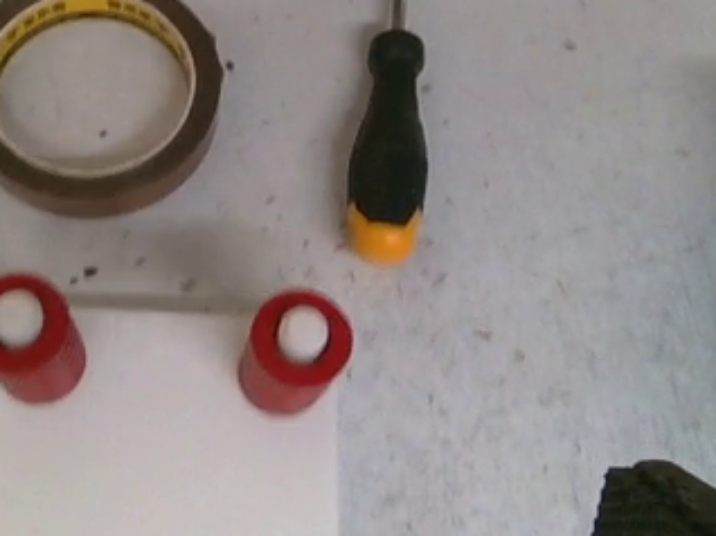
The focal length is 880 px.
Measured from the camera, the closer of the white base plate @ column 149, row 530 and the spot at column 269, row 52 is the white base plate @ column 149, row 530.
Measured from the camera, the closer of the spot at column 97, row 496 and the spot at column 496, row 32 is the spot at column 97, row 496.
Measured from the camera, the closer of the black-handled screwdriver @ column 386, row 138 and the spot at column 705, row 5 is the black-handled screwdriver @ column 386, row 138.
